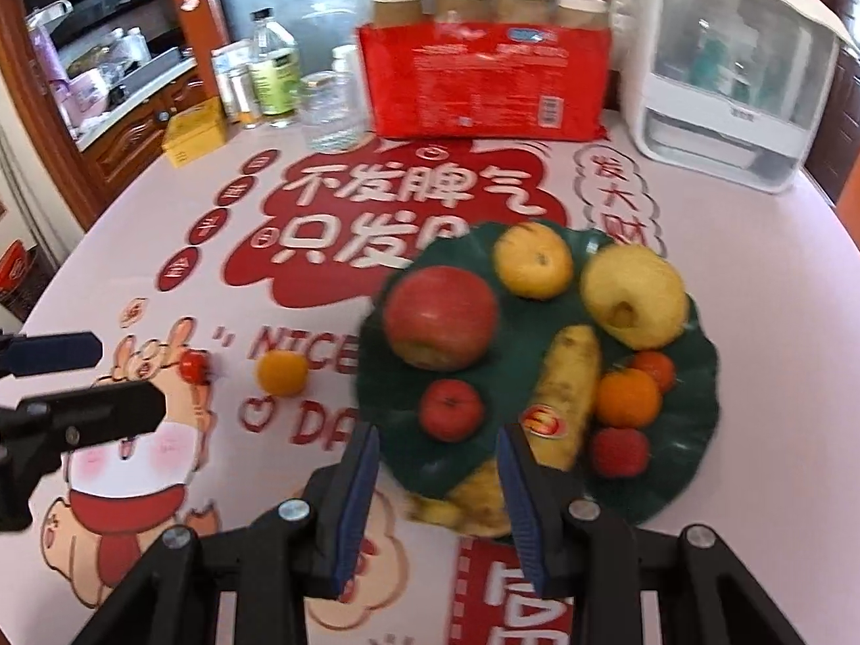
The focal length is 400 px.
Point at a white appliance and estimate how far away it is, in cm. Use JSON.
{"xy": [729, 68], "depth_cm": 28.4}
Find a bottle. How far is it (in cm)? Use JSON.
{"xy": [276, 58], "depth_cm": 44.9}
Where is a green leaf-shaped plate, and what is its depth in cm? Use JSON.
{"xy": [426, 465], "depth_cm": 20.7}
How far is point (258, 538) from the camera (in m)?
0.067
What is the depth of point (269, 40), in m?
0.439
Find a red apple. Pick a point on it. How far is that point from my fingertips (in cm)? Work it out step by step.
Where the fingertips would meet: pixel (440, 439), depth ≈ 12.9 cm
Red apple: pixel (440, 313), depth ≈ 21.8 cm
Forward = object depth − fingertip depth = 21.8 − 12.9 = 8.9 cm
Right of the fingertips ≈ 0.1 cm
Down from the fingertips ≈ -4.5 cm
Straight-line distance = √(forward² + right² + down²) = √(8.9² + 0.1² + (-4.5)²) = 10.0 cm
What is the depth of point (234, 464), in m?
0.233
